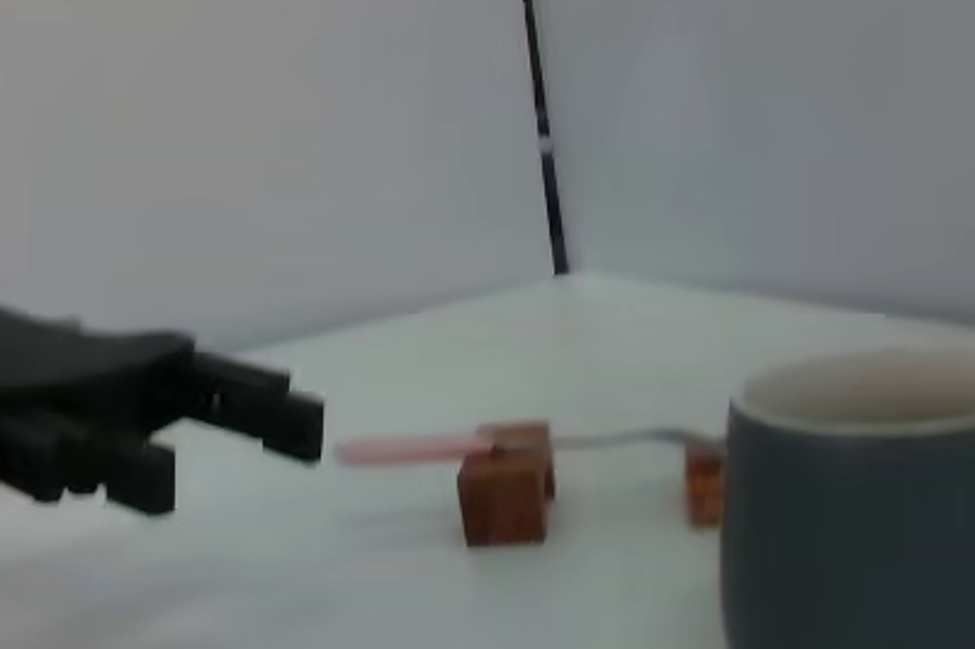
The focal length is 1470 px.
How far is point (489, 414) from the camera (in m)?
0.71
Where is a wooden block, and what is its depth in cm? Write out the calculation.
Location: (502, 489)
Opposite edges: (502, 453), (502, 545)
Apparent span = 545 - 453 = 92 px
Physical span ~ 3.4 cm
Distance from the camera = focal length * physical span / apparent span = 1470 * 3.4 / 92 = 54.3 cm
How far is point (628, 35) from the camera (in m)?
0.91
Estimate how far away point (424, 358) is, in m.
0.84
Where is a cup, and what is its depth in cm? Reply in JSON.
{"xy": [917, 589], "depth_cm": 34.0}
